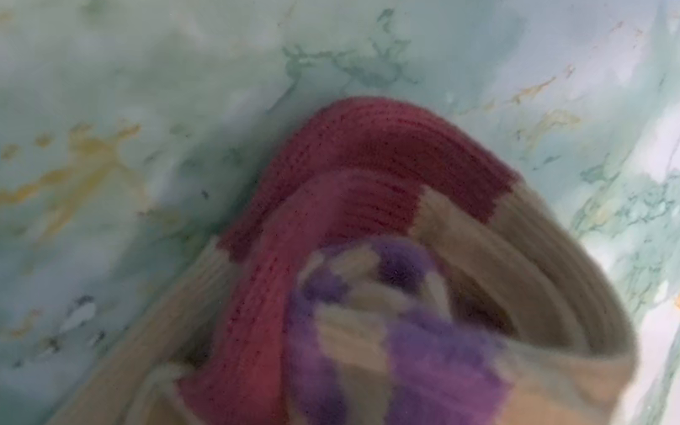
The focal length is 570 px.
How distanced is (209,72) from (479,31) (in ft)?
0.217

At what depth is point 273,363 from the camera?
0.079 m

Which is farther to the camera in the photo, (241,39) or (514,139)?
(514,139)

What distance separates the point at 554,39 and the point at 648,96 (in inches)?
2.26

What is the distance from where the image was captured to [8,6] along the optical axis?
2.48 inches

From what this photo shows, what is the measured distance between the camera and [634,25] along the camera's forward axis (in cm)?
16.8

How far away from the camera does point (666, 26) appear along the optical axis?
0.599ft

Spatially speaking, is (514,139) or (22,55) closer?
(22,55)

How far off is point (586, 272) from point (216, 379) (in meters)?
0.059

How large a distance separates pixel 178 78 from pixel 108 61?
0.035 feet

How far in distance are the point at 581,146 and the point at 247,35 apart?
0.109 meters

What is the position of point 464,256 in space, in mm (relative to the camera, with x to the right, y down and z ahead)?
(21, 6, 99)

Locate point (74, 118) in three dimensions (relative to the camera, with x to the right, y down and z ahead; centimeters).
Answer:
(-3.5, -1.2, 7.1)

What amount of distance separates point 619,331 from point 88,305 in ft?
0.248

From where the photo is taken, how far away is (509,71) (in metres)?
0.132

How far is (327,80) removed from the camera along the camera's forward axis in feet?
0.321

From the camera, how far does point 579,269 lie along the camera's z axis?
9.5 cm

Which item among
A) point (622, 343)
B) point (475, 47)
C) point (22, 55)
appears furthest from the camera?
point (475, 47)

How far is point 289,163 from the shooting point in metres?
0.089

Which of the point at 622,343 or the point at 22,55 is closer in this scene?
the point at 22,55

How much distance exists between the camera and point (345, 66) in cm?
10.0

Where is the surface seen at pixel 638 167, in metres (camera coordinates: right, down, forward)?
(0.091, -0.014, 0.186)

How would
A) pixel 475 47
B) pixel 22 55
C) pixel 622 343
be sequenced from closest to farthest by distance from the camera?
pixel 22 55 < pixel 622 343 < pixel 475 47
